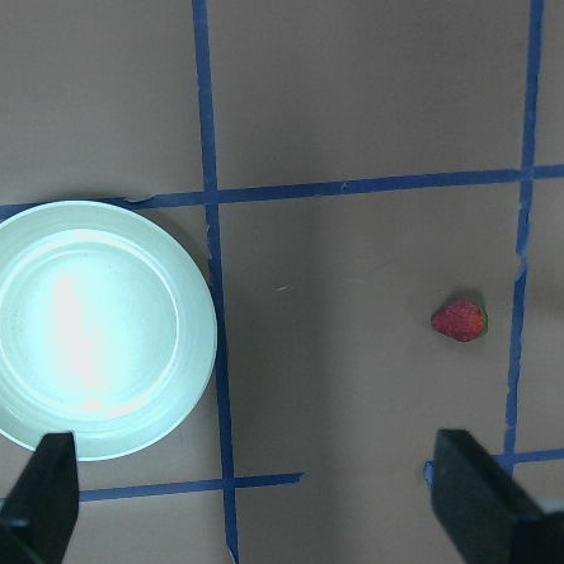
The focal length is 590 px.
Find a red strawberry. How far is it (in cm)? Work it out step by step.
Location: (461, 320)
Endpoints: (459, 300), (459, 341)
Span in pixels = 341 − 300 = 41 px
Physical span ≈ 3.1 cm
Distance = focal length × physical span ÷ span in pixels = 590 × 3.1 ÷ 41 = 44.6 cm
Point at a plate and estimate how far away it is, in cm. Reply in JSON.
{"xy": [80, 330], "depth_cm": 45.3}
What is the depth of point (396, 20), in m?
0.416
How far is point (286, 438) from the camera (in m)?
0.489
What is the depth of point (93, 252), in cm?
43.8
